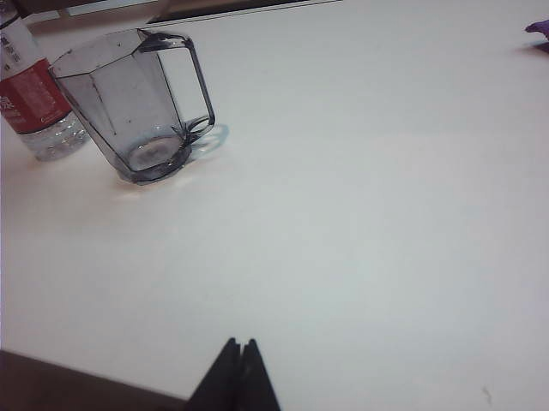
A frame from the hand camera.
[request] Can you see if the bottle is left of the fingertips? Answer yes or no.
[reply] yes
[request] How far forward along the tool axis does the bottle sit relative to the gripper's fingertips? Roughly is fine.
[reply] 29 centimeters
